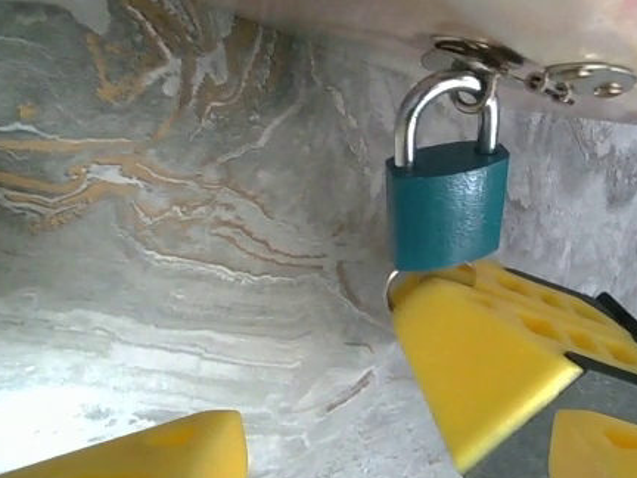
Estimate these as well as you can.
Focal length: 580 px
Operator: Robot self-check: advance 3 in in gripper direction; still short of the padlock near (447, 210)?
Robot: No.
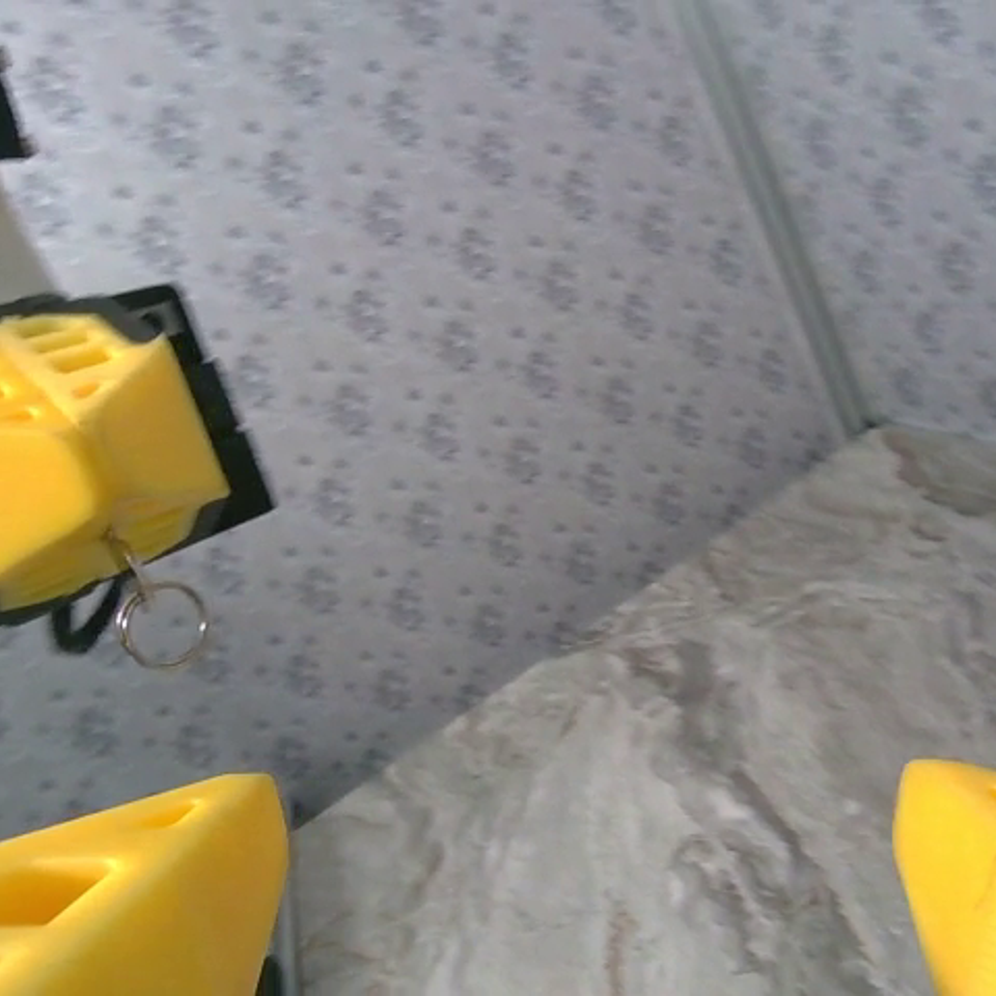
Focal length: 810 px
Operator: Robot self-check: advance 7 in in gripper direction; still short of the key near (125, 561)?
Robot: No.
